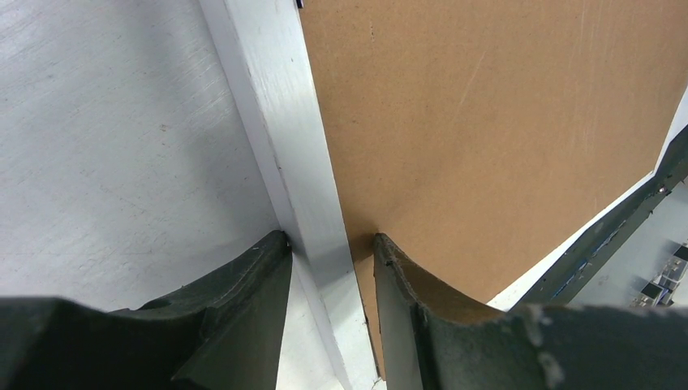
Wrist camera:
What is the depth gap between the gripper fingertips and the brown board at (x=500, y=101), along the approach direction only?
Approx. 5.4 centimeters.
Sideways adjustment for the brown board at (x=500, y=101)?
Roughly 7.6 centimeters right for the brown board at (x=500, y=101).
